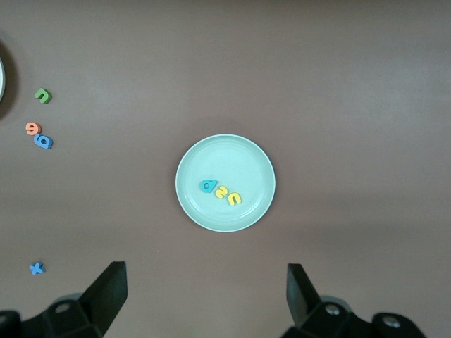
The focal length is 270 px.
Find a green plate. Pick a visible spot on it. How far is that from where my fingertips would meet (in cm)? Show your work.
Where the fingertips would meet: at (209, 269), depth ≈ 16.4 cm
Green plate: at (232, 158), depth ≈ 55.5 cm
Ahead = object depth − fingertip depth = 55.5 − 16.4 = 39.1 cm
Right of the fingertips ≈ 2.2 cm
Down from the fingertips ≈ -8.3 cm
Straight-line distance = √(ahead² + right² + down²) = √(39.1² + 2.2² + (-8.3)²) = 40.0 cm
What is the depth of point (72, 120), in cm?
55.7
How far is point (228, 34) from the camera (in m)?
0.530
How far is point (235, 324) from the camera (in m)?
0.611
